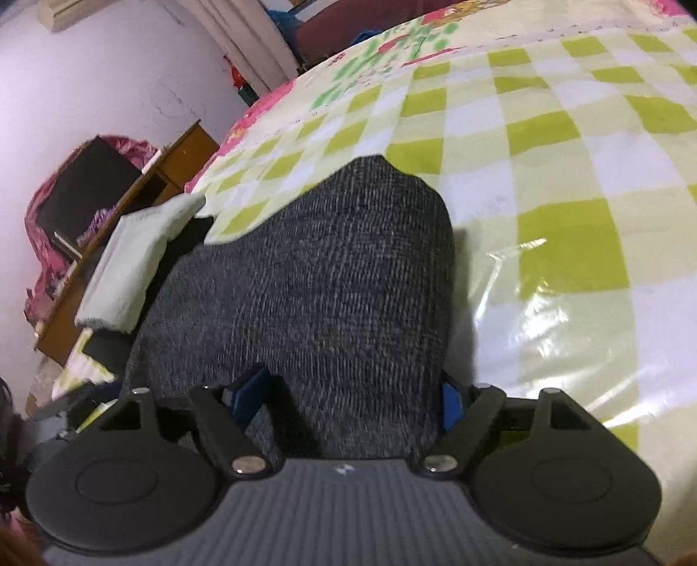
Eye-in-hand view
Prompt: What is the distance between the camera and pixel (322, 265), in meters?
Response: approx. 0.141 m

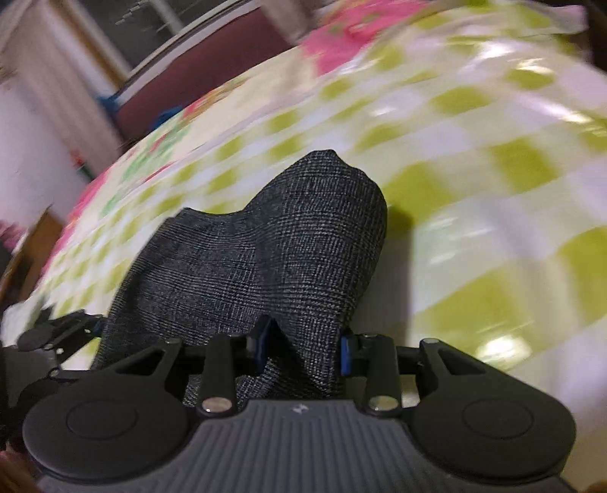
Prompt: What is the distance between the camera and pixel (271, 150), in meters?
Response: approx. 0.373 m

